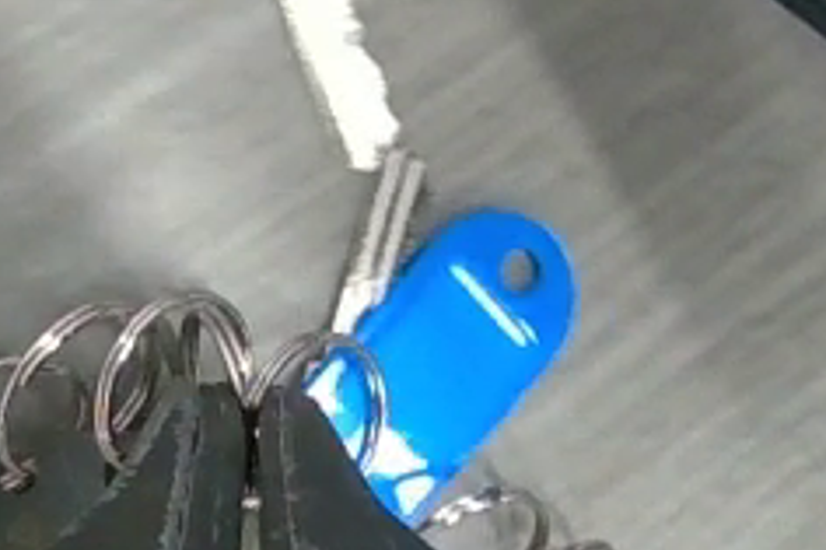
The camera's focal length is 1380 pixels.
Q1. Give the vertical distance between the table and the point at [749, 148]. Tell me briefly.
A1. Its height is 0.000m.

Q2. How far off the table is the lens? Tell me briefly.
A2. It's 0.159m up.

